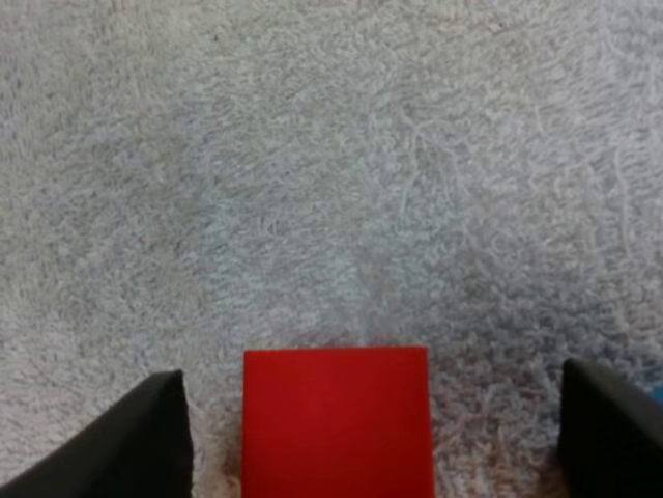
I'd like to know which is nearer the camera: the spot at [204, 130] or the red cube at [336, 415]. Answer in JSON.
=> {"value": "red cube at [336, 415]"}
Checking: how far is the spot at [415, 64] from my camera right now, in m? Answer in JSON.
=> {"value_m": 0.181}
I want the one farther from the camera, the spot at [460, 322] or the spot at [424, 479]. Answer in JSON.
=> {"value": "spot at [460, 322]"}
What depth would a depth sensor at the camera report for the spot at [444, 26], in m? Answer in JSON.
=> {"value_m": 0.183}
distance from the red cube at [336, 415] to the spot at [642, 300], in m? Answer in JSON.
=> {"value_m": 0.091}
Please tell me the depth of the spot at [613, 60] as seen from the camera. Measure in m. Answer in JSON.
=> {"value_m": 0.180}
